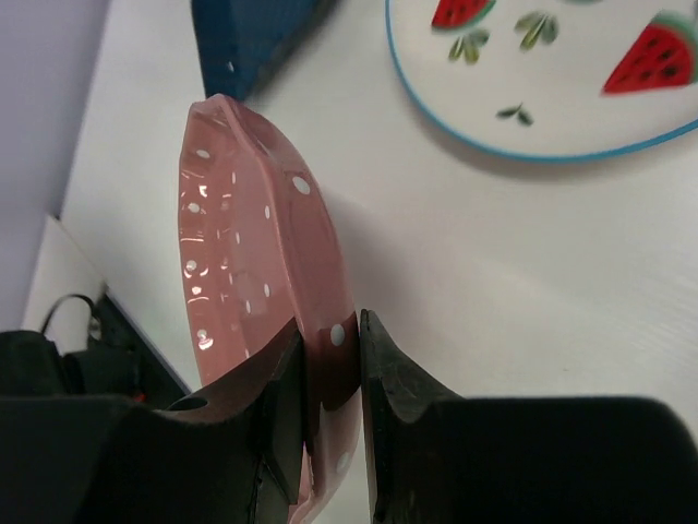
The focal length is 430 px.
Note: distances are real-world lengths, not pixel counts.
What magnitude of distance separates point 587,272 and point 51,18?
60.4cm

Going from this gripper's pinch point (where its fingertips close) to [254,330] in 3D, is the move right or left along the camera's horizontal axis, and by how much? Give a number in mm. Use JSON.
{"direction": "left", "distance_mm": 45}

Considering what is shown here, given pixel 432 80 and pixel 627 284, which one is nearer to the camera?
pixel 627 284

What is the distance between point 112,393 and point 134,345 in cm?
5.1

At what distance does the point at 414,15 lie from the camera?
0.249 m

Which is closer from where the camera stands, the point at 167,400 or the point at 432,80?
the point at 432,80

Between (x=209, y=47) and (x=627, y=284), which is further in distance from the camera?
(x=209, y=47)

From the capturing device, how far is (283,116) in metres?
0.333

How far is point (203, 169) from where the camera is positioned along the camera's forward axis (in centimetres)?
23.3

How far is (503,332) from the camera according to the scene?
0.774ft

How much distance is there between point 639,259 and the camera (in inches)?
7.86

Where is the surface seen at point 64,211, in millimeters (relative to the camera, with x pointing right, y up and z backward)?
(-376, 71, -560)

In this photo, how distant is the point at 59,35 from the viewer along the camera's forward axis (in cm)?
49.7

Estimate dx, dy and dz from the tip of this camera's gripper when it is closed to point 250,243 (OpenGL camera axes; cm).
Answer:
(-4.5, 3.0, -6.5)

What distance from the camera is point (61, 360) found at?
1.224ft

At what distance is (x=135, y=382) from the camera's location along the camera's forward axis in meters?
0.427

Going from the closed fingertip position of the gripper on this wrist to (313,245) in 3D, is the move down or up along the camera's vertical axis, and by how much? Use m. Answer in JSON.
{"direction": "up", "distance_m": 0.025}

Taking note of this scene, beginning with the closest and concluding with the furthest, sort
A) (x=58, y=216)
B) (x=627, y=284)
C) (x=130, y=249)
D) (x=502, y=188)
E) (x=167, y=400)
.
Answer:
(x=627, y=284) → (x=502, y=188) → (x=167, y=400) → (x=130, y=249) → (x=58, y=216)

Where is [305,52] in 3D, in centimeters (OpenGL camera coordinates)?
(-3.4, 15.8, -31.9)

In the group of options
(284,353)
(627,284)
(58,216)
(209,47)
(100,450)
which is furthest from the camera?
(58,216)

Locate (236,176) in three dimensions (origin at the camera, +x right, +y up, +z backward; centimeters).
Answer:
(-5.8, 4.5, -21.7)

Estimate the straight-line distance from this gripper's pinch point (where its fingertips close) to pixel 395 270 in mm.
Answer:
132

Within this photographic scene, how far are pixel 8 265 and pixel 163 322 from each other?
0.331m

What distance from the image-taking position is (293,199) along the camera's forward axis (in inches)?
5.10

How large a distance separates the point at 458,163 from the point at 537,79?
0.194 feet

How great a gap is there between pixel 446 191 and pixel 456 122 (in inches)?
1.59

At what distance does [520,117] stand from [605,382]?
13.7 centimetres
